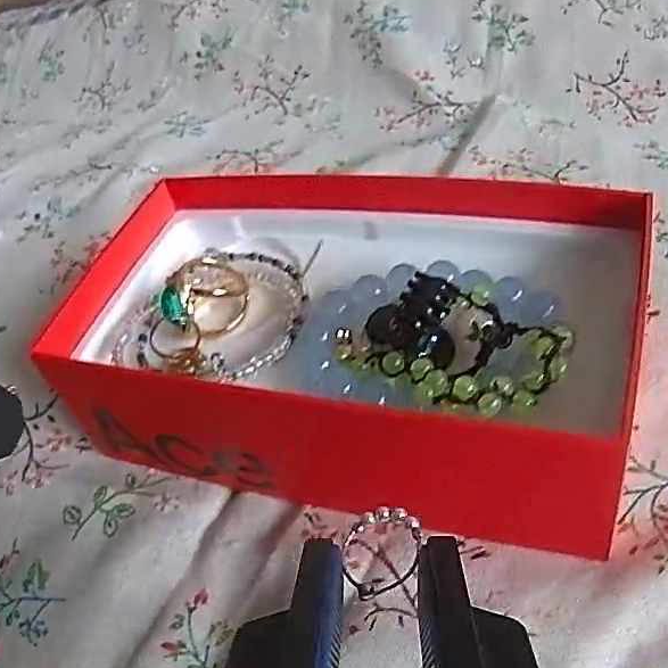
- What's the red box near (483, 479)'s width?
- 0.109 meters
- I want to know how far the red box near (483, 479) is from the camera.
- 0.169 meters
